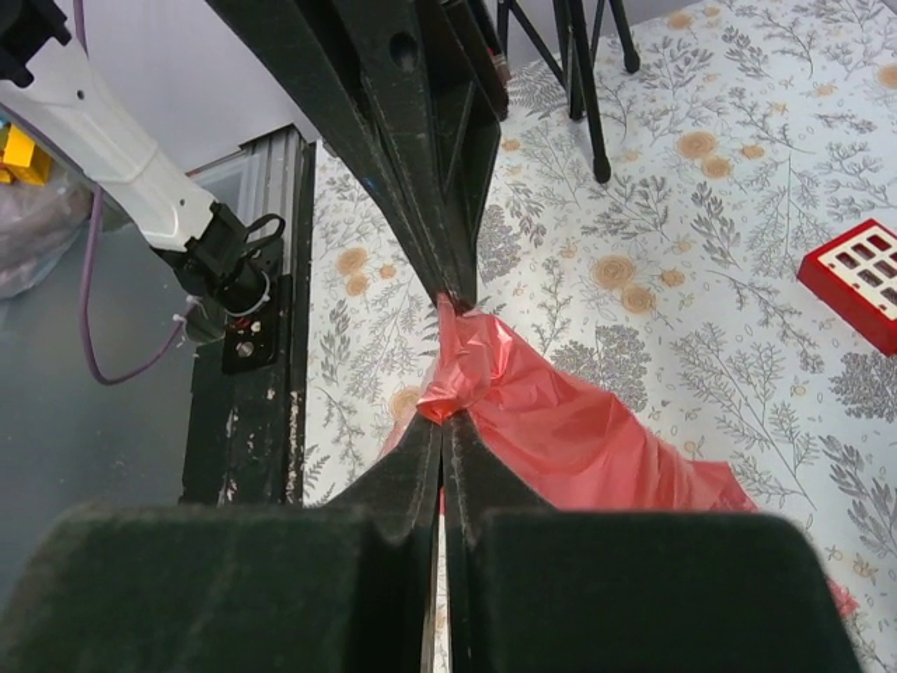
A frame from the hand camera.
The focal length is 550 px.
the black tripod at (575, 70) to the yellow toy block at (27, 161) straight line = 30.3 inches.
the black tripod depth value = 22.0 inches.
